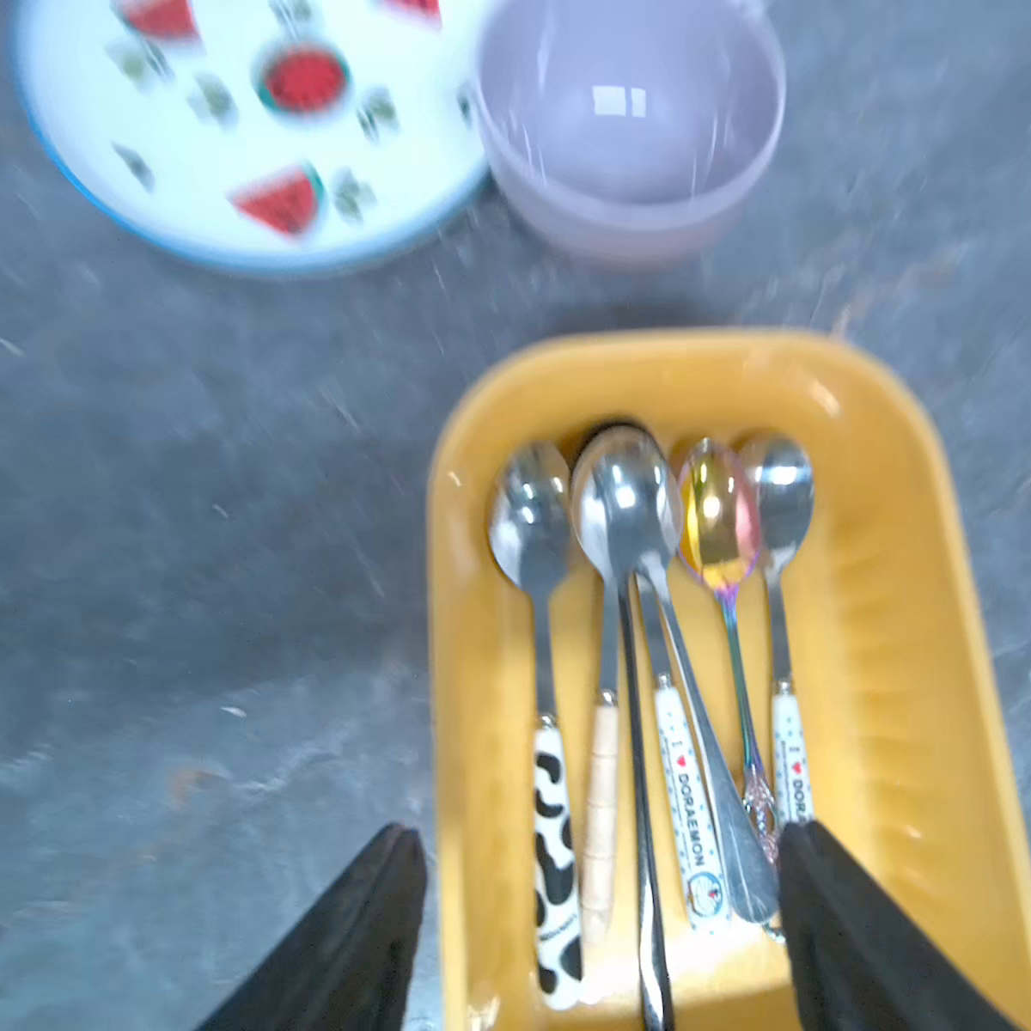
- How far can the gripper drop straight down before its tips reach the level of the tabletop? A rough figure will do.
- 133 mm.
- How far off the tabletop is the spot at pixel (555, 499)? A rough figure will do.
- 26 mm.
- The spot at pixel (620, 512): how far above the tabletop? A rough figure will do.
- 26 mm.
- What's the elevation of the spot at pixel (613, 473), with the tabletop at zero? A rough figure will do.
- 30 mm.
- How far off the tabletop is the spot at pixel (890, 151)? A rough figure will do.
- 0 mm.
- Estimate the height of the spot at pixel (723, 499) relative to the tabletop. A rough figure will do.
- 23 mm.
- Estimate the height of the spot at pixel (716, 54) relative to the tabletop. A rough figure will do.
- 55 mm.
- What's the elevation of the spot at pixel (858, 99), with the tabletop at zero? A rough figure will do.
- 0 mm.
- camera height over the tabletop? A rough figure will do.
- 237 mm.
